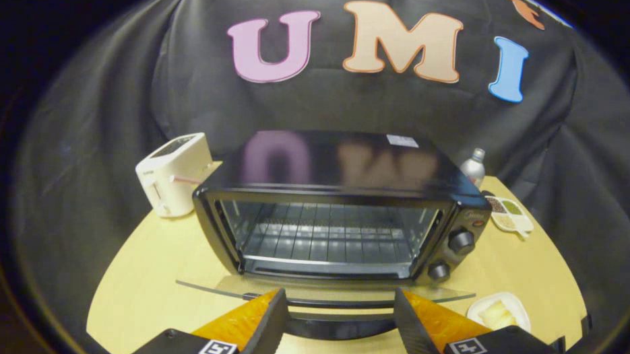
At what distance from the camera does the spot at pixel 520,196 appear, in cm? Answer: around 68.3 cm
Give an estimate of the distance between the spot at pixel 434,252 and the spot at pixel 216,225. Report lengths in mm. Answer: around 270 mm
